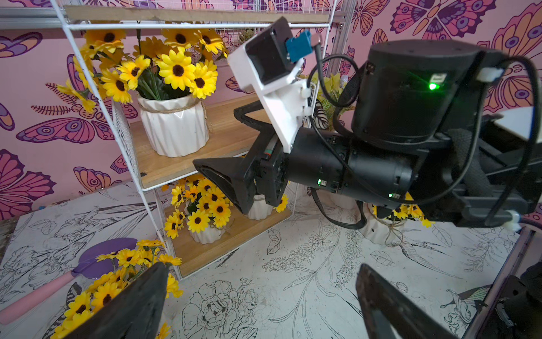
Query: Does the sunflower pot seen at column 174, row 119 need to move down or up in the image so that it reaches the rack seen at column 230, row 17?
Result: up
Query: What's the sideways direction that gets the gripper in line with the sunflower pot seen at column 174, row 119?
Result: left
Query: gripper close to the rack seen at column 230, row 17: should it move right or left to back off?
Result: right
